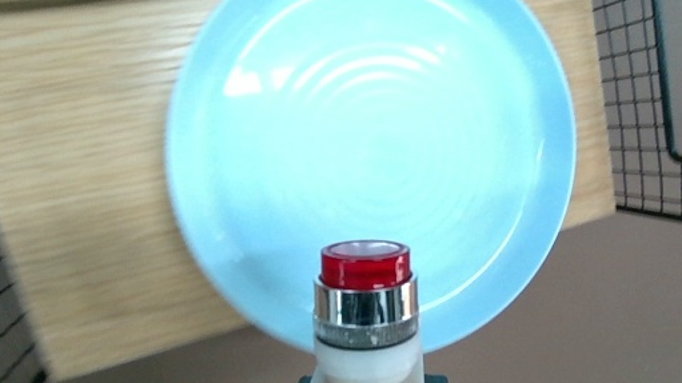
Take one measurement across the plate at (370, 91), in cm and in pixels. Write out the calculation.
Actual size ≈ 19.1 cm
Edge pixels: (166, 142), (574, 142)
Size in the image = 574 - 166 = 408 px
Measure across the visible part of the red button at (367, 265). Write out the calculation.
Actual size ≈ 2.2 cm
Edge pixels: (322, 265), (409, 265)
Size in the image = 409 - 322 = 87 px
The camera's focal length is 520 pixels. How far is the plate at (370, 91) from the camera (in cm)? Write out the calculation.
Depth = focal length × actual size / size in the image = 520 × 19.1 / 408 = 24.3 cm
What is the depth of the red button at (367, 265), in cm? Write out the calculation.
Depth = focal length × actual size / size in the image = 520 × 2.2 / 87 = 13.1 cm
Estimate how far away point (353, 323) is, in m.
0.127
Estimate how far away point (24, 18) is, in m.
0.199
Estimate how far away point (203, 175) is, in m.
0.221
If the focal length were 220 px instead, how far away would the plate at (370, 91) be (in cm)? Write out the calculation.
Depth = focal length × actual size / size in the image = 220 × 19.1 / 408 = 10.3 cm
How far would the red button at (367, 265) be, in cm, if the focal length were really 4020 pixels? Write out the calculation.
Depth = focal length × actual size / size in the image = 4020 × 2.2 / 87 = 101.7 cm
